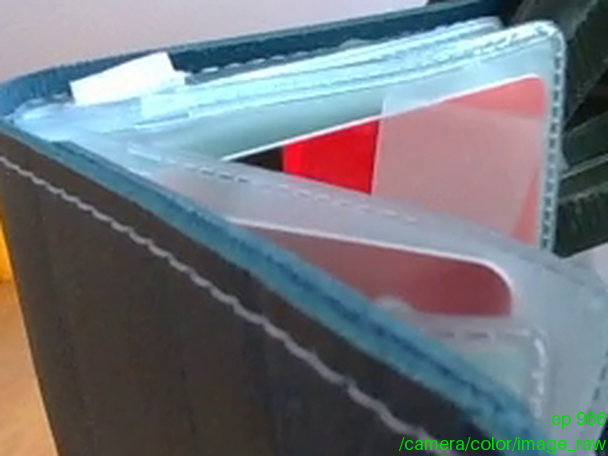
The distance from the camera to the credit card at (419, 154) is 4.2 in.
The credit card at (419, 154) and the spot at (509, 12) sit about 1.3 in from each other.
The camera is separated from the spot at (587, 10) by 4.6 in.
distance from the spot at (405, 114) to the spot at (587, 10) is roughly 1.1 in
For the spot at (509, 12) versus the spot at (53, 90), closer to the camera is the spot at (53, 90).
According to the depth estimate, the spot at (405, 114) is 4.2 in from the camera.
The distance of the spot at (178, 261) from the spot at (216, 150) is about 1.3 in.
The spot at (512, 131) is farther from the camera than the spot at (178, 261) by 1.8 in.
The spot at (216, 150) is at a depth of 3.8 in.
